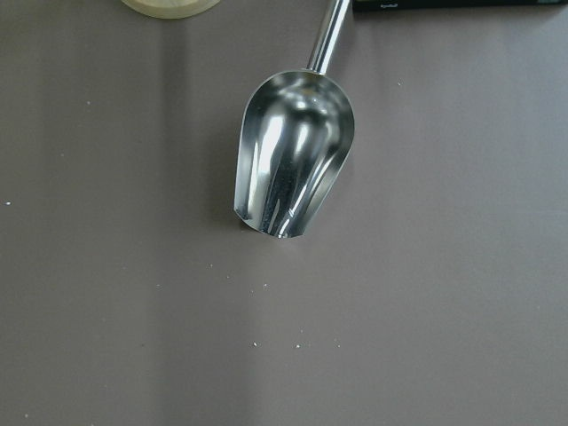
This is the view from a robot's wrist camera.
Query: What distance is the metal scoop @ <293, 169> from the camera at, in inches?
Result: 14.1 inches
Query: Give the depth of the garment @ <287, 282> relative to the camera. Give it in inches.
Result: not in frame
